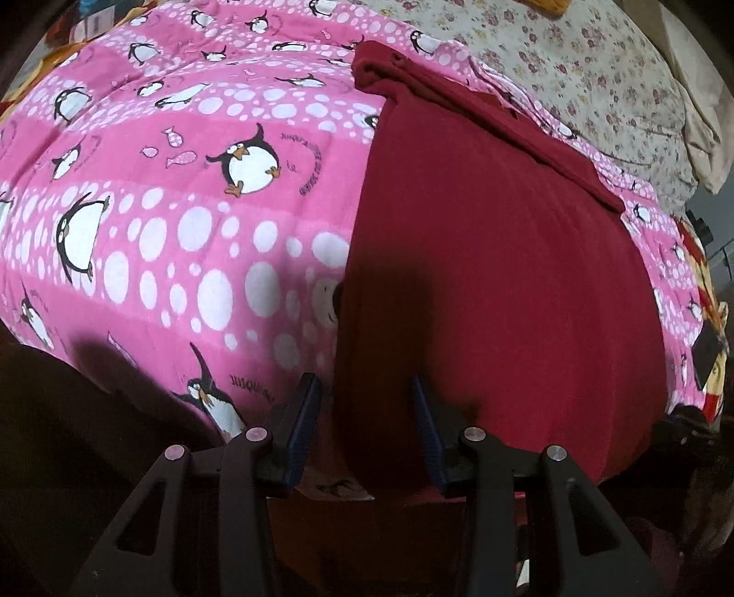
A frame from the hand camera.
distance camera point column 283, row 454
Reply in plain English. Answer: Close to 7 cm.
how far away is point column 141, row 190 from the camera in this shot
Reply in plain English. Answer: 11 cm from the camera.
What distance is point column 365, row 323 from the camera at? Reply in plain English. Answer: About 12 cm.
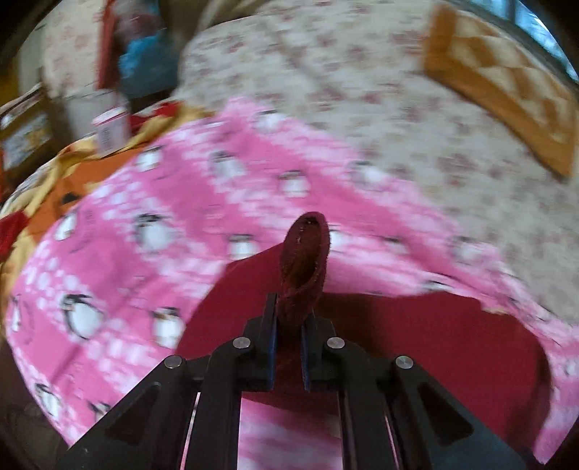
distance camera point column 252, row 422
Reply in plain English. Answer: Close to 14 cm.
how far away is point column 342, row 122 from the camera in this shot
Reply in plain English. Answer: 34 cm from the camera.
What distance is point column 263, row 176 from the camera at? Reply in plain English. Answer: About 34 cm.
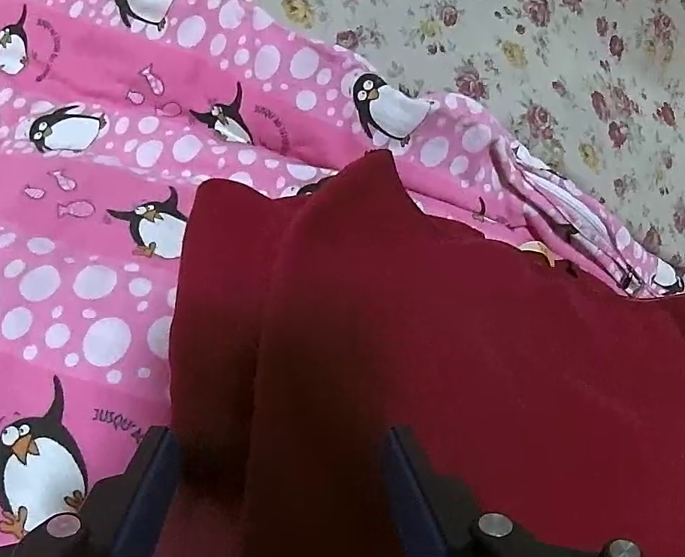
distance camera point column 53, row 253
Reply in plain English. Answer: Close to 18 cm.
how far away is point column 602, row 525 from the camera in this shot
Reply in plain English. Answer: 14 cm from the camera.
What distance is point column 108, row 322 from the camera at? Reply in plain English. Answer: About 17 cm.
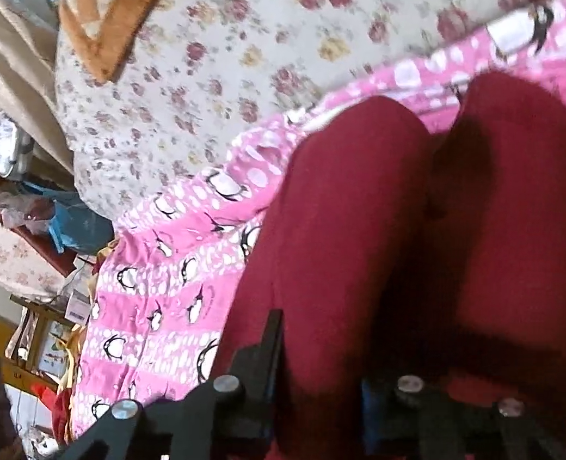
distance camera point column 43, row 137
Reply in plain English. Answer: Close to 78 cm.
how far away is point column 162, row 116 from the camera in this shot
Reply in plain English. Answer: 46 cm from the camera.
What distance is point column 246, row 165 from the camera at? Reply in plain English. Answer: About 33 cm.
